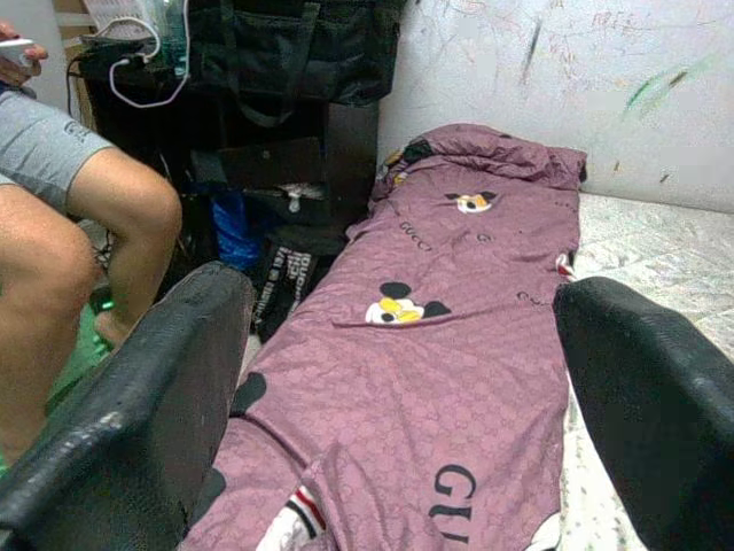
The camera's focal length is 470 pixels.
The image puts the spot at column 293, row 343 at a depth of 66 cm.
The image puts the spot at column 564, row 249 at a depth of 90 cm.
The image puts the spot at column 131, row 344 at a depth of 7 cm.
The image puts the spot at column 326, row 61 at a depth of 93 cm.
The image puts the spot at column 319, row 199 at a depth of 115 cm.
The image puts the spot at column 530, row 38 at a depth of 115 cm.
The spot at column 672, row 233 has a depth from the camera of 106 cm.
